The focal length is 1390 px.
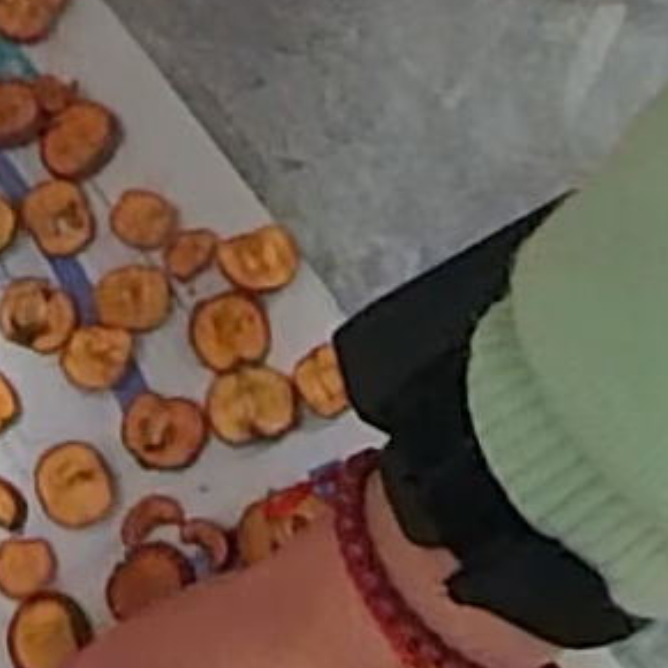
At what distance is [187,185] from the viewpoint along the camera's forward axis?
40.5cm

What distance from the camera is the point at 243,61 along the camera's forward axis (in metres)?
0.418

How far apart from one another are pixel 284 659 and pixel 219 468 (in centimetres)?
11.1

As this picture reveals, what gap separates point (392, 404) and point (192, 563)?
10.2 cm

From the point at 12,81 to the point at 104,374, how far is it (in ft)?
0.308

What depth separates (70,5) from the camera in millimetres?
415

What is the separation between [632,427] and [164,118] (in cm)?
22.2

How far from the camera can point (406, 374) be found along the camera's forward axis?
304 millimetres

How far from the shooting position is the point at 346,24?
0.421 meters

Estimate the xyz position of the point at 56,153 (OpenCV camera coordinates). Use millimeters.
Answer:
(-81, -53, 402)

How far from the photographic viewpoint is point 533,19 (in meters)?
0.422

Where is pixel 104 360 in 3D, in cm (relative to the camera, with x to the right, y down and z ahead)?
(-6.4, 0.7, 38.8)

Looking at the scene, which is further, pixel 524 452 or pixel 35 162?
pixel 35 162

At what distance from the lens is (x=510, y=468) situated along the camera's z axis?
0.812ft

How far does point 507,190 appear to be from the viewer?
16.12 inches

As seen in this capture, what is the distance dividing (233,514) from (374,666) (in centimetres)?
11.0

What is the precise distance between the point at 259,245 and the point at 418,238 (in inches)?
1.85

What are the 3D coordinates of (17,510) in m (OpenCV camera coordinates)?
(-0.087, 0.048, 0.382)

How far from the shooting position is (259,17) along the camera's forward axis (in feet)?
1.383
